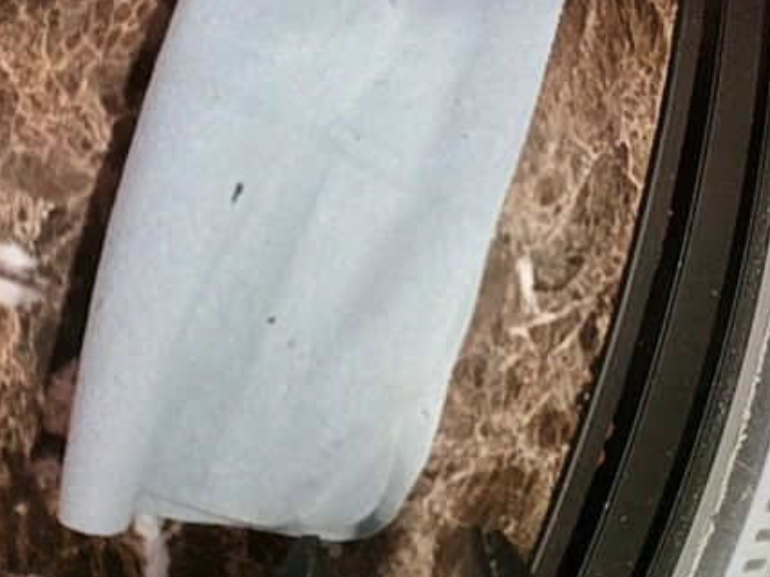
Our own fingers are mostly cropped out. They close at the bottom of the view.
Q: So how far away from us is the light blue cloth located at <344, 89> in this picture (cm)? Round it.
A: 10cm or so.
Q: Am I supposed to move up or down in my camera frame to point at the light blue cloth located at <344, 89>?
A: Should be up.
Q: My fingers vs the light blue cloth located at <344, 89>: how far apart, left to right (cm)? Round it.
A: About 1cm left, I think.
